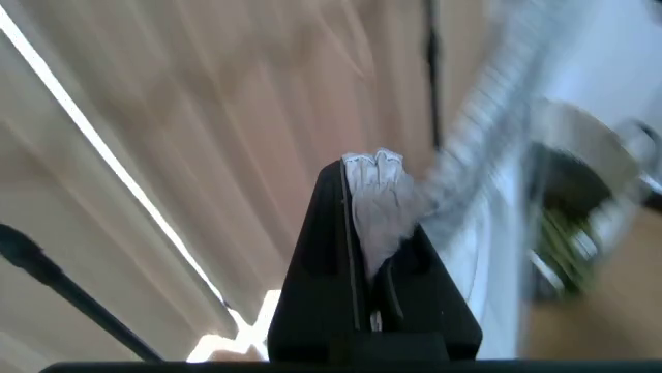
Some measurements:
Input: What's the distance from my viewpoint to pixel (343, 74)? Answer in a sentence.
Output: Its depth is about 894 mm.
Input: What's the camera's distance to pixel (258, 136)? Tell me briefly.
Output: 849 mm from the camera.
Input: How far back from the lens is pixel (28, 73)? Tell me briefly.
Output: 568 mm or so.
